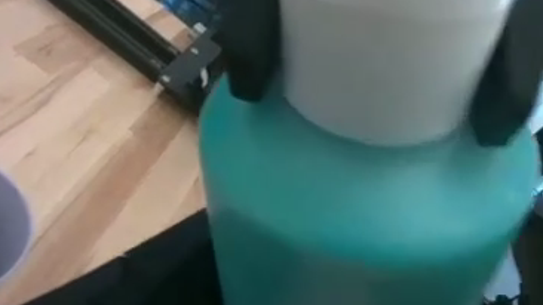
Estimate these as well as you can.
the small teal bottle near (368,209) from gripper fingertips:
5.3 centimetres
